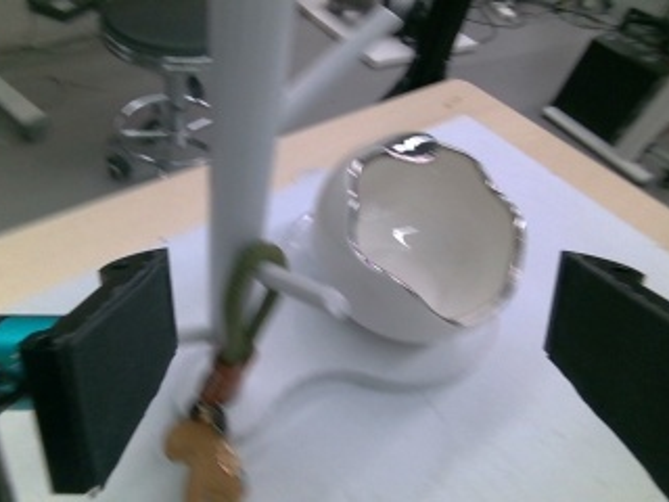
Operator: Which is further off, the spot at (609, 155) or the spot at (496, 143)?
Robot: the spot at (609, 155)
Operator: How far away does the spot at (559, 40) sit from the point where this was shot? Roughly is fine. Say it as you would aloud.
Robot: two hundred eighty-one centimetres
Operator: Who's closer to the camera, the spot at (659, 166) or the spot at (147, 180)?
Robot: the spot at (147, 180)
